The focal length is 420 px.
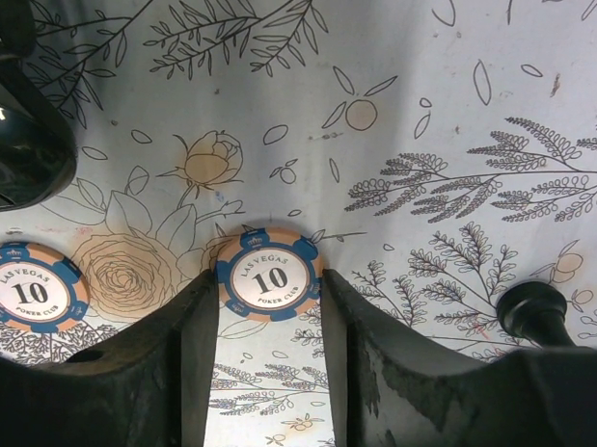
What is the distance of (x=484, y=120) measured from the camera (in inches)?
5.01

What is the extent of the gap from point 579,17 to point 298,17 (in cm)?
7.4

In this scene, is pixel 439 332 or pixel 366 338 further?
pixel 439 332

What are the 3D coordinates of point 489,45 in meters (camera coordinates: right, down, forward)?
(0.052, -0.048, 0.116)

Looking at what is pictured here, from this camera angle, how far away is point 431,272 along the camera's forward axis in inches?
6.09

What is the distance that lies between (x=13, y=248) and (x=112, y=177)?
0.044m

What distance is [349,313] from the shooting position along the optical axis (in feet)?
0.329

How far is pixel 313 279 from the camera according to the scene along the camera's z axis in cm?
15.1

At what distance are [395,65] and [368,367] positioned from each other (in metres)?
0.083

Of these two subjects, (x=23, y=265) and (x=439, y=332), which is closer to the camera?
(x=23, y=265)

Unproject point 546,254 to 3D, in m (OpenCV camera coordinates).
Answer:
(0.089, 0.011, 0.155)

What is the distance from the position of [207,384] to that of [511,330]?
4.50 inches

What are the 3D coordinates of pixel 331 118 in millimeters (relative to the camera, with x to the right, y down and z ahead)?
(9, -31, 123)

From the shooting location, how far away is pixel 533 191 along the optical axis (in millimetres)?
141

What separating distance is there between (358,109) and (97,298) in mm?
113

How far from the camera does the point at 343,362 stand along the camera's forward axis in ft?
0.307

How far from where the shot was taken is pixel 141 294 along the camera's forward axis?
0.149 m

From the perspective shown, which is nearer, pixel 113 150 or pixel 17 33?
pixel 17 33

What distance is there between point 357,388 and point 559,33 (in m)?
0.108

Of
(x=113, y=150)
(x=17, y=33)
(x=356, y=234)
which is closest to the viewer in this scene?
(x=17, y=33)

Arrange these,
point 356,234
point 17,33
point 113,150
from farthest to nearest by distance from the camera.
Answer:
point 356,234 > point 113,150 > point 17,33

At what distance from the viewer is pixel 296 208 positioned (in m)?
0.137

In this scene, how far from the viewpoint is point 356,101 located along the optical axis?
4.76 inches
